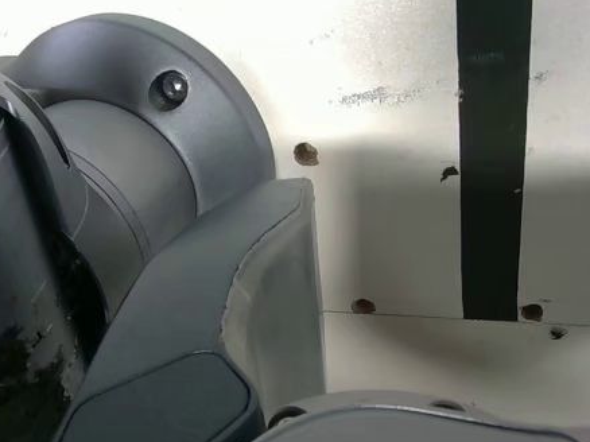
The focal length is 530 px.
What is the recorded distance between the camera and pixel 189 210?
0.583 ft

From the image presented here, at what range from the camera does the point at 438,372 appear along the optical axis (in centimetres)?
22.5

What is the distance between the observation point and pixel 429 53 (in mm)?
157

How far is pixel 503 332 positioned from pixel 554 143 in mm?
80

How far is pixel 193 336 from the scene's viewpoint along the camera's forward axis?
78mm

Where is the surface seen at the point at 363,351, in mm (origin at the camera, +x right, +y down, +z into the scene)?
(30, 57, 230)

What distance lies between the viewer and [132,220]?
0.487ft

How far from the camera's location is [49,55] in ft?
0.57

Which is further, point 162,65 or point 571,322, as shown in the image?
point 571,322

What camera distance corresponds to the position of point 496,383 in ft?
0.72

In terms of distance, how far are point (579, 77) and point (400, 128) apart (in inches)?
2.11

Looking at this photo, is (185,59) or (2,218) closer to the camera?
(2,218)

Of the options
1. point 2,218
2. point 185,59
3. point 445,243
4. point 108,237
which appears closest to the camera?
point 2,218

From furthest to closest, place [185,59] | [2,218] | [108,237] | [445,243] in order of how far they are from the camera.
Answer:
1. [445,243]
2. [185,59]
3. [108,237]
4. [2,218]

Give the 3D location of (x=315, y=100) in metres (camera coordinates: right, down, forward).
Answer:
(0.007, -0.040, 0.175)

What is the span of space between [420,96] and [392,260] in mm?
65

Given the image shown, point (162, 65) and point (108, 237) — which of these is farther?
point (162, 65)

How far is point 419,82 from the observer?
16.2cm

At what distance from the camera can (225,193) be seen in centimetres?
18.3

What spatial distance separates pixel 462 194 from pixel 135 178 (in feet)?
0.35

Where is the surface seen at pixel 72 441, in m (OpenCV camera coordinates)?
(-0.028, 0.028, 0.066)

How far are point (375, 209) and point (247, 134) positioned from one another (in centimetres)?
5.3

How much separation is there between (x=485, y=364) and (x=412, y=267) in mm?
56
